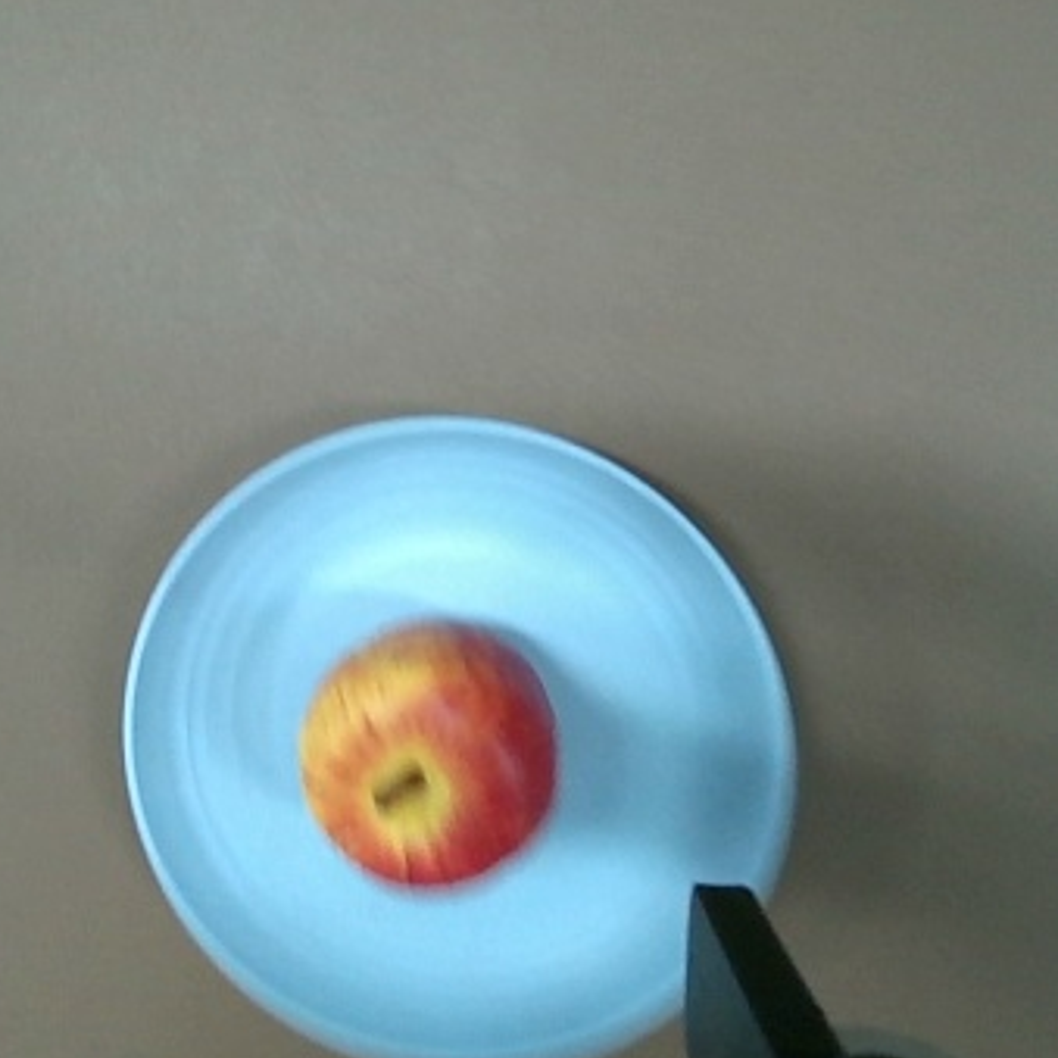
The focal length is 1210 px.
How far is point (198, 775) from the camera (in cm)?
38.5
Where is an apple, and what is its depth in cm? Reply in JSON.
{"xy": [429, 753], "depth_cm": 32.5}
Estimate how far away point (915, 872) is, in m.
0.365
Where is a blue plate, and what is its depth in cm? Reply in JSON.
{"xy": [338, 563], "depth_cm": 37.7}
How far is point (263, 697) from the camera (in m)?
0.385
